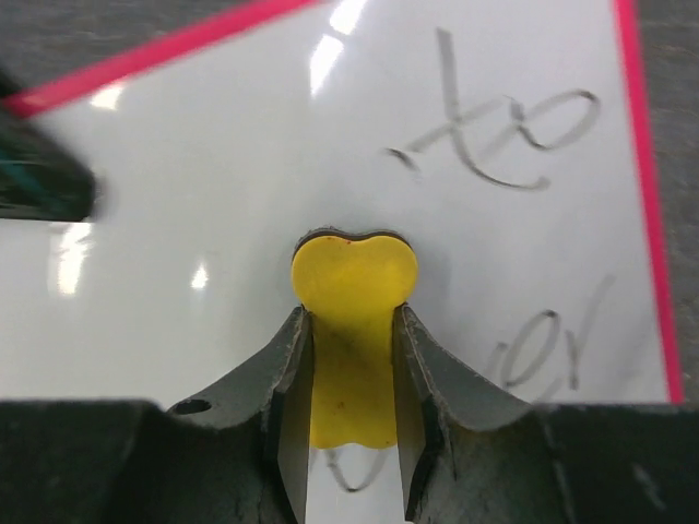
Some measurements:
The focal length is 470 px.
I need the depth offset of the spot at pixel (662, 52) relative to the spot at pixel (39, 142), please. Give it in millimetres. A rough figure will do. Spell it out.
two hundred twenty-eight millimetres
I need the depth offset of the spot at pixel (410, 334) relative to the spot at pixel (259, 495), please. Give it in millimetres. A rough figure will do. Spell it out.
fifty-four millimetres
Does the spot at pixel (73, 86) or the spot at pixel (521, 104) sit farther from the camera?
the spot at pixel (521, 104)
